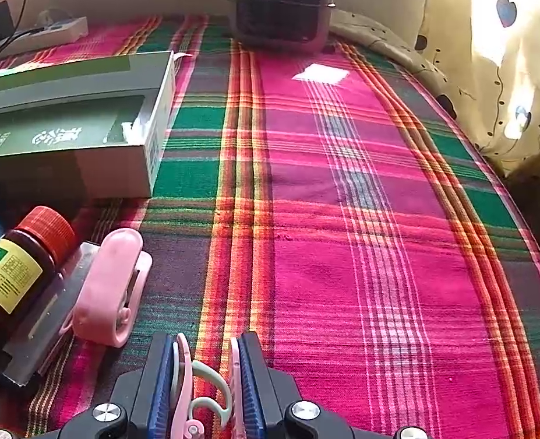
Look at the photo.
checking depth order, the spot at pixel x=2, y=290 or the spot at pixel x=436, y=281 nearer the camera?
The spot at pixel x=2, y=290.
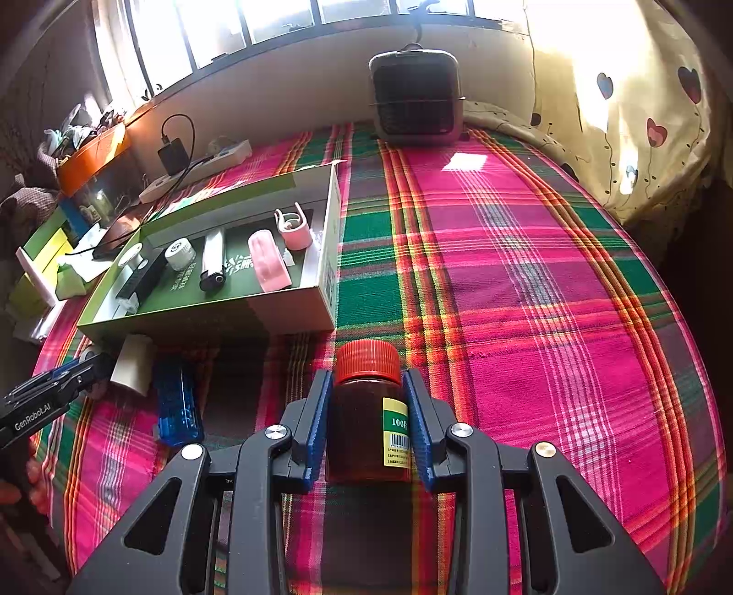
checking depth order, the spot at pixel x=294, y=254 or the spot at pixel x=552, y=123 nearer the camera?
The spot at pixel x=294, y=254.
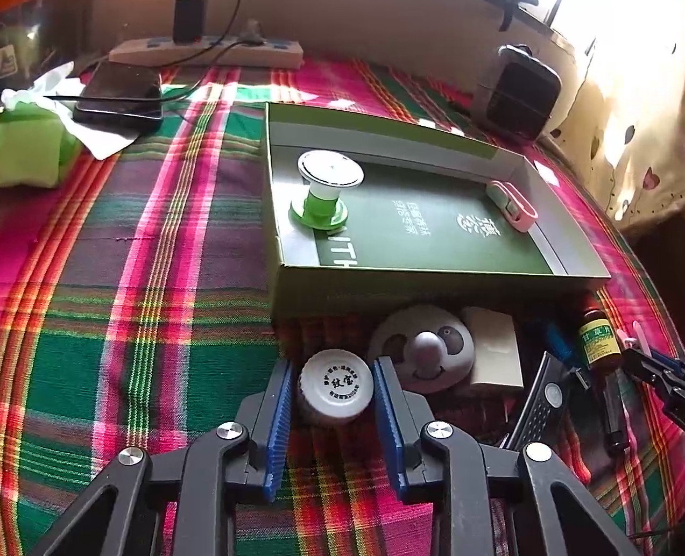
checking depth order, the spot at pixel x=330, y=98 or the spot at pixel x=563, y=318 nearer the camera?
The spot at pixel x=563, y=318.
